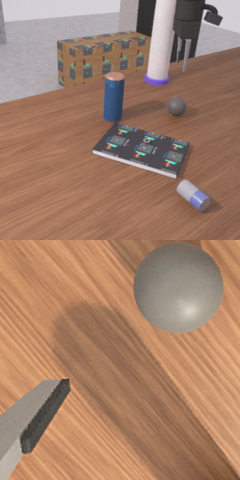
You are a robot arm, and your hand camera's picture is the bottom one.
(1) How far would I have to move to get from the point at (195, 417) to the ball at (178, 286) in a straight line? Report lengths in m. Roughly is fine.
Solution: 0.13 m
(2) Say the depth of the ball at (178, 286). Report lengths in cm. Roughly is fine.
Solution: 22 cm
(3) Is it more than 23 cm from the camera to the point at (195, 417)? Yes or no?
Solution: yes
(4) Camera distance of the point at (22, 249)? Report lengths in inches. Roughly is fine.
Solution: 11 in
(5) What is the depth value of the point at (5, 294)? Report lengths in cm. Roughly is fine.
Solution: 30 cm
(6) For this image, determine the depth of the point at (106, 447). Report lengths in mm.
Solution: 329 mm
